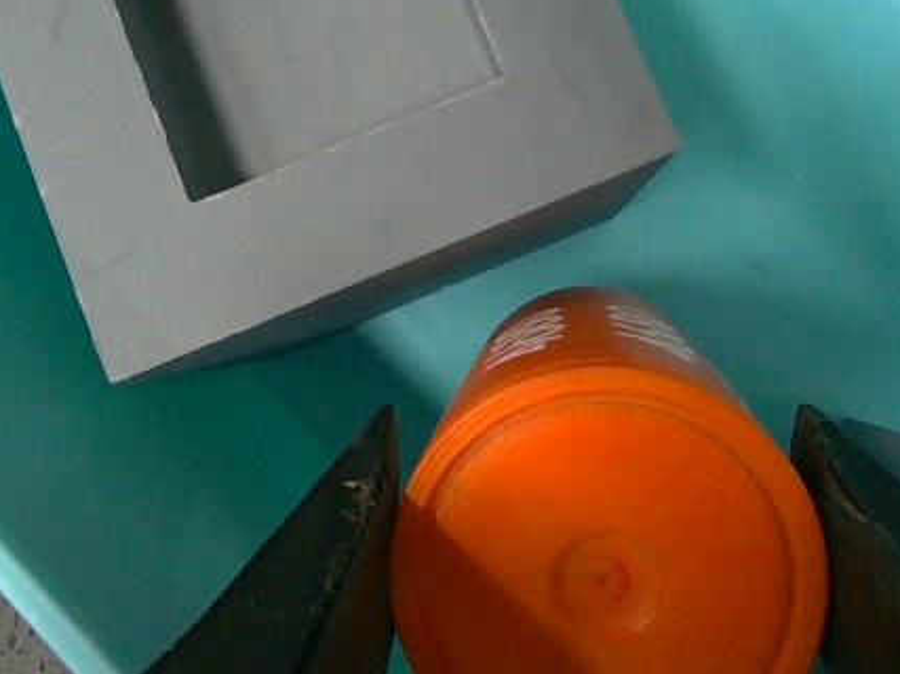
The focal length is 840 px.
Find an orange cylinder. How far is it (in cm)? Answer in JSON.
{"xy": [610, 561], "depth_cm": 8.3}
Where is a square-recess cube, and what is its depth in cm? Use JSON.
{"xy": [315, 47], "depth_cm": 13.8}
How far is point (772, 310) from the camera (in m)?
0.199
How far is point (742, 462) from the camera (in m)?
0.082
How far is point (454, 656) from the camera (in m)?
0.085
